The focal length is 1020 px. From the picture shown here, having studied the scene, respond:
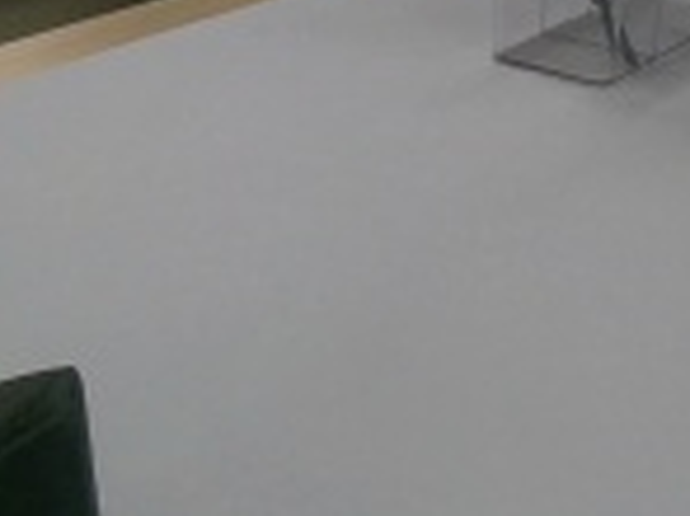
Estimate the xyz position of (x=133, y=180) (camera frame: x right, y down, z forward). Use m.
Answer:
(-0.069, -0.025, 0.355)

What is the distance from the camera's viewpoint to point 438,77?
0.430 metres

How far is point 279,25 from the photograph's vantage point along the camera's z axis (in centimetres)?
49.7

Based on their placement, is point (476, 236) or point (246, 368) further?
point (476, 236)

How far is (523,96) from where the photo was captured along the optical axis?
0.411m

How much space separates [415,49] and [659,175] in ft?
0.507

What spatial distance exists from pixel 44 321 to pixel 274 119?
14.4 centimetres

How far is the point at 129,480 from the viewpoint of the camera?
224 millimetres

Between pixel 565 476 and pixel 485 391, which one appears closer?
pixel 565 476

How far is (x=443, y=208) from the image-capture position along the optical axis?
12.93 inches

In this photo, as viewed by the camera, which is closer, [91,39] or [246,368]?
[246,368]

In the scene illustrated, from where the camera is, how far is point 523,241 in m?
0.308

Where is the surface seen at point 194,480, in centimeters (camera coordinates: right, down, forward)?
(-3.2, 4.8, 22.3)

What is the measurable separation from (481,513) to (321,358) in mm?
68

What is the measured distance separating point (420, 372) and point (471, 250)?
0.063 metres

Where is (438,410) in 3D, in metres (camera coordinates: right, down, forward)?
(0.023, 0.036, 0.239)

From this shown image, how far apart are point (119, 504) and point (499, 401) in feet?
0.292

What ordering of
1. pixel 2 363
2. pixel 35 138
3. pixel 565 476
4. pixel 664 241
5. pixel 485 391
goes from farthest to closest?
pixel 35 138 > pixel 664 241 > pixel 2 363 > pixel 485 391 > pixel 565 476

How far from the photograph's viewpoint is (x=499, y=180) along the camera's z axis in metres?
0.345

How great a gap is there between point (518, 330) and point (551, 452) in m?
0.049

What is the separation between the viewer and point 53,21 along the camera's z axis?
1.763 metres

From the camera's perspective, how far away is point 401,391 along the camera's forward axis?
0.808ft

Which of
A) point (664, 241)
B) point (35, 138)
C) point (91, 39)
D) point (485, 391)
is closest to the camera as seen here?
point (485, 391)
